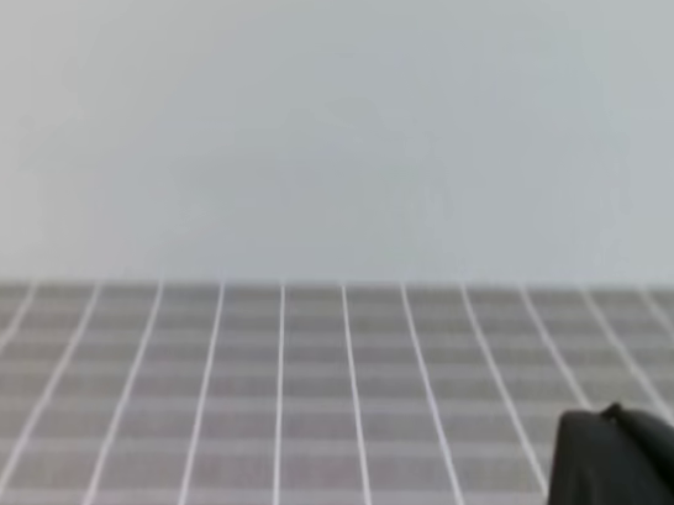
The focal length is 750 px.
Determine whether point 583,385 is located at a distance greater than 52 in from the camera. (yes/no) no
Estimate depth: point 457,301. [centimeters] The depth is 66.5 cm.
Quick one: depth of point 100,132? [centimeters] 57.8 cm from the camera.
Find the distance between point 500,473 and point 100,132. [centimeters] Roughly 38.0 cm.
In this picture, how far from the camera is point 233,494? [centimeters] Approximately 41.7 cm.
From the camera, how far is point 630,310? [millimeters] Close to 671 mm.
